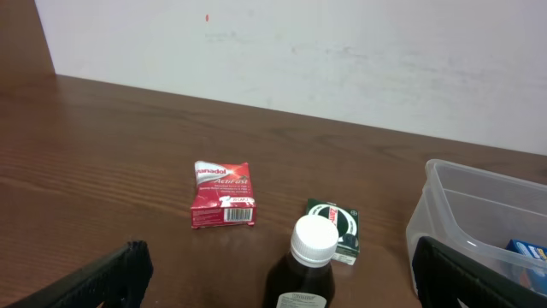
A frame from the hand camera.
Input: With x increasing rightward, is the step dx from the image centre to the blue box at [532, 277] positive?
Output: yes
Input: Moving sideways at a steady speed, the blue box at [532, 277] would exit the picture quickest by heading which way, right or left?
Output: right
